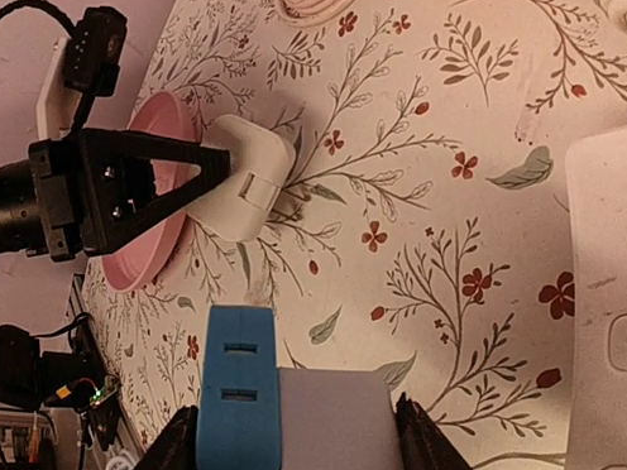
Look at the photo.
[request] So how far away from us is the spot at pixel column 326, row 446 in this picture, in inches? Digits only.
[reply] 3.1
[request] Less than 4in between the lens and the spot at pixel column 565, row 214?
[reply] no
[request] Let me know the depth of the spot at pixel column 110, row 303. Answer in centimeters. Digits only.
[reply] 46.5
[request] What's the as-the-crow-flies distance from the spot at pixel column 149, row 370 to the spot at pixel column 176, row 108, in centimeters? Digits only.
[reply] 24.1
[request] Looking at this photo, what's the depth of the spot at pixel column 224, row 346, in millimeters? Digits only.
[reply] 96
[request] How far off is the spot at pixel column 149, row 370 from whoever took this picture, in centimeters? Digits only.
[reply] 35.6
